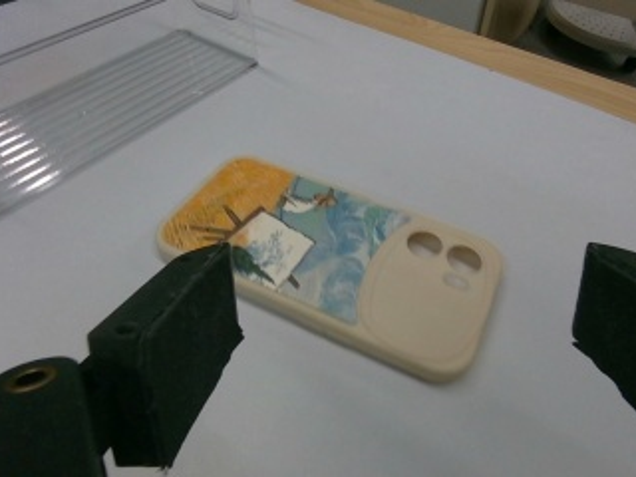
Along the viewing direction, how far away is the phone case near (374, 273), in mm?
210 millimetres

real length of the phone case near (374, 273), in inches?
6.5 inches

